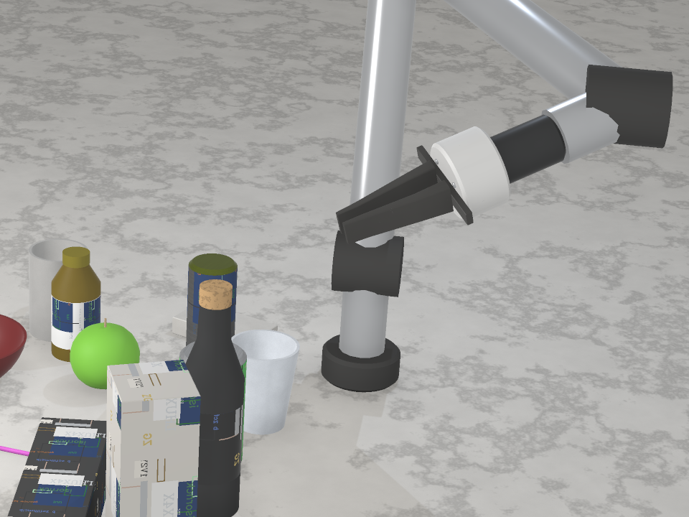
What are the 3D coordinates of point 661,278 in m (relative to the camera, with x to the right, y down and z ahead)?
(0.413, 0.026, 2.242)

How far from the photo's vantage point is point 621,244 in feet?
7.68

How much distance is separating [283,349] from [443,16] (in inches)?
67.57

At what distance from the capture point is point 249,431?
5.868 ft

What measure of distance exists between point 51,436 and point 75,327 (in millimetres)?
285

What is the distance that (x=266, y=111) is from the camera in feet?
9.11

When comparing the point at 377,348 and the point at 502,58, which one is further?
the point at 502,58

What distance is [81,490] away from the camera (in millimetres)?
1539

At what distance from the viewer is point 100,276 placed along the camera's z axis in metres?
2.13

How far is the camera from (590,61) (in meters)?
1.52

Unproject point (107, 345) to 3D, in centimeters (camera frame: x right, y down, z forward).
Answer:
(-25.2, 9.2, 182.2)

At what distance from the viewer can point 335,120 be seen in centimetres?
275.4

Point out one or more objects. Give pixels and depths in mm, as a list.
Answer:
- bottle (73, 300): 1883 mm

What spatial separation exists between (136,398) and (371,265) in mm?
445

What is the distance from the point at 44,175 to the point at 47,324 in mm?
540

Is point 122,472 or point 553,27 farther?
point 553,27

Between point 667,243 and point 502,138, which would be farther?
point 667,243

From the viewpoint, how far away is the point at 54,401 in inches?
71.92
